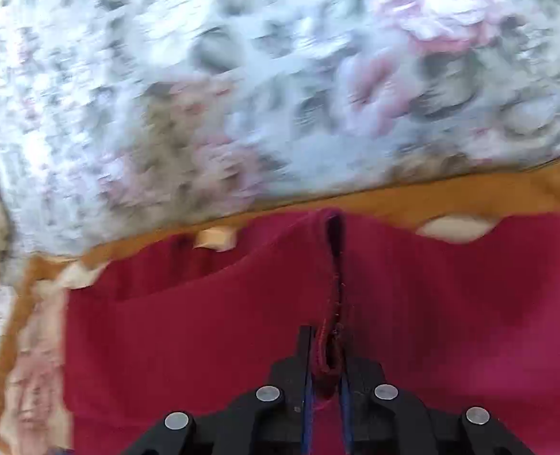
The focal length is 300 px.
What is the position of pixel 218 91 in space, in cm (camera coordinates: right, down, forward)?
(-5.7, -12.2, 24.1)

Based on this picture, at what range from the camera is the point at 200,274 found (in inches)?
10.32

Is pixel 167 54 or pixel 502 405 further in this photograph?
pixel 167 54

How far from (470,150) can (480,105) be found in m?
0.04

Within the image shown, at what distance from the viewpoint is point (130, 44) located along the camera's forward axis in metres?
0.24

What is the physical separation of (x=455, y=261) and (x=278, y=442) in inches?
5.92

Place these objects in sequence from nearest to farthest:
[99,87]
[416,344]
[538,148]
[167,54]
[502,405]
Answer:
[502,405] < [416,344] < [538,148] < [167,54] < [99,87]

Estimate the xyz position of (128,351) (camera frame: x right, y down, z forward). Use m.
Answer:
(-0.138, 0.104, 0.222)

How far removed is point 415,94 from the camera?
190 mm

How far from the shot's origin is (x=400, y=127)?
210 mm

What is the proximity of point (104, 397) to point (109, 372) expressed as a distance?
0.02 meters

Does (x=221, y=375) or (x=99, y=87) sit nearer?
(x=221, y=375)

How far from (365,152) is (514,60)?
0.15 metres

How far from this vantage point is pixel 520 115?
0.16 m

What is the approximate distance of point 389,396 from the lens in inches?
2.72

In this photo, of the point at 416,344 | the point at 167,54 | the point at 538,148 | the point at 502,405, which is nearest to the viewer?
the point at 502,405

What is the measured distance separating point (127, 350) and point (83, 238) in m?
0.32

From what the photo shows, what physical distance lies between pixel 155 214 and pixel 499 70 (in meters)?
0.39

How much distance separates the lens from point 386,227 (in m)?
0.21

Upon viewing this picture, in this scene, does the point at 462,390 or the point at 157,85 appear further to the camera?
the point at 157,85

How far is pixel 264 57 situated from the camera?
0.21 metres

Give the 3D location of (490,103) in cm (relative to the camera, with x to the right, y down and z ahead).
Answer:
(15.4, -10.1, 16.8)

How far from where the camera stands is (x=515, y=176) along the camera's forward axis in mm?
186
